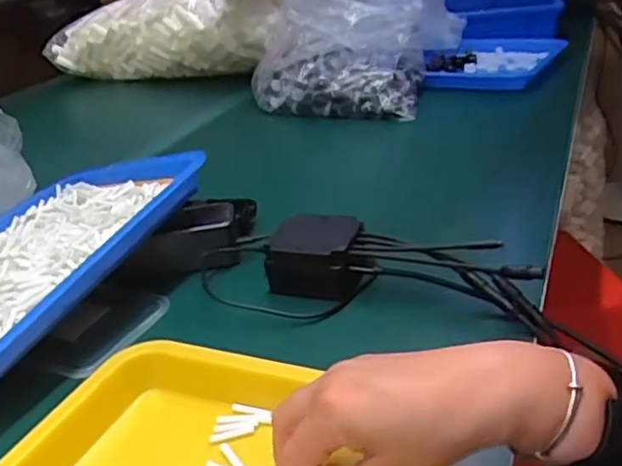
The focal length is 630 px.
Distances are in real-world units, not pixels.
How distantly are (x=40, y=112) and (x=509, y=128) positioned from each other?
40.39 inches

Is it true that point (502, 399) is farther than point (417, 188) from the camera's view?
No

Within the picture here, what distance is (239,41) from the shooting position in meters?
1.22

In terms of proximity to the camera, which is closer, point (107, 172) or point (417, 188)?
point (107, 172)

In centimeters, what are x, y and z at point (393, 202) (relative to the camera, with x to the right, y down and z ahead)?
(16.6, -6.1, 126.6)

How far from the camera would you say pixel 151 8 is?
1.35m

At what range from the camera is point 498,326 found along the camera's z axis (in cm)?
50.6

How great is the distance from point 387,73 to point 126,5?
0.69m

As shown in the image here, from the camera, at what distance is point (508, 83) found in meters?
1.05

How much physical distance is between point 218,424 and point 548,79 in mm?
880

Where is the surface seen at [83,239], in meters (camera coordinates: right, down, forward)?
(-0.210, 0.006, 0.581)

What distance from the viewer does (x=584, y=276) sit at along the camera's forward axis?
90.8 cm

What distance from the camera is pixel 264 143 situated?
1.18 m

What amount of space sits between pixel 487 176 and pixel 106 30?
0.86 meters

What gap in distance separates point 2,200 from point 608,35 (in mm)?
1397

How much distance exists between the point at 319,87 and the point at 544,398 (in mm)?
800

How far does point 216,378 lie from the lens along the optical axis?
45.1cm

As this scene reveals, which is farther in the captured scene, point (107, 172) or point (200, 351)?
point (107, 172)

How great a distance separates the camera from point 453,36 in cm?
114.8

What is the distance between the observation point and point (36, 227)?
66.2 cm

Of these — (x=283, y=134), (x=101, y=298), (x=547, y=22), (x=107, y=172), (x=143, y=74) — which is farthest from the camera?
(x=143, y=74)

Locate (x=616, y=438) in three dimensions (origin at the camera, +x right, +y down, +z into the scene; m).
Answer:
(0.156, 0.105, 0.315)

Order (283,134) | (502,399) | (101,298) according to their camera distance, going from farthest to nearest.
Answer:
(283,134), (101,298), (502,399)
